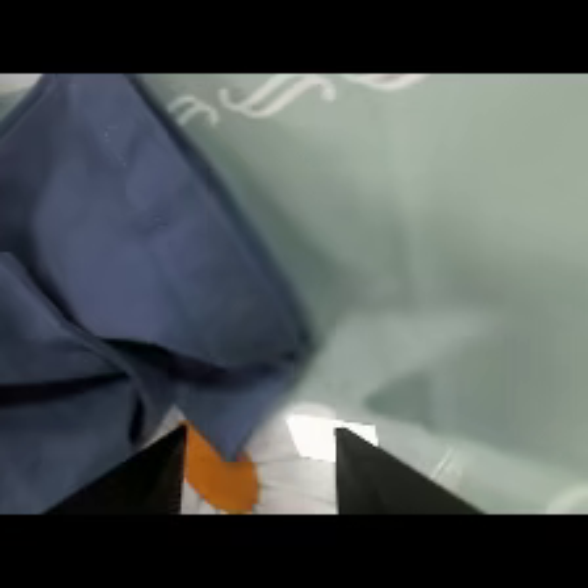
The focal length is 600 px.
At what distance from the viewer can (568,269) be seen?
0.12 meters

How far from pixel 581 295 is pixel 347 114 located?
6.5cm

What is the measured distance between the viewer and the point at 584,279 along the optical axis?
4.88 inches

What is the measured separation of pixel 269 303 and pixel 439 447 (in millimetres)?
62

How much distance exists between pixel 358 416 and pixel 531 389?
51 mm

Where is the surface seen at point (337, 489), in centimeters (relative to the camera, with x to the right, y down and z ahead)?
(2.6, 5.2, 19.0)

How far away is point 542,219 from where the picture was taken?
0.12m

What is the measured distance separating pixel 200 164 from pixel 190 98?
18 mm

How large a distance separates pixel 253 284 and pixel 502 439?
0.08m

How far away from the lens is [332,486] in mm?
196

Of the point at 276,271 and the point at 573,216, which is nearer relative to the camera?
the point at 573,216

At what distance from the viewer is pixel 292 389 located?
18.8 cm

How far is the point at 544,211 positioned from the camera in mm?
123

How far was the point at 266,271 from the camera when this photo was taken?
0.573ft

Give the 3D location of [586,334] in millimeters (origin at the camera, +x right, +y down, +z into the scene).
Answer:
(70, 2, 129)

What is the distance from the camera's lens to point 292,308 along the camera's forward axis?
0.574ft

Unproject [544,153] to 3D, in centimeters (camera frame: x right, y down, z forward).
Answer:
(5.7, -3.4, 11.9)

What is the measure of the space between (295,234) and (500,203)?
0.05 m

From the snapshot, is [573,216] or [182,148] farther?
[182,148]

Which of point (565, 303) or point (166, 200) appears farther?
point (166, 200)

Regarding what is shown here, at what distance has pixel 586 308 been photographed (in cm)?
12.6
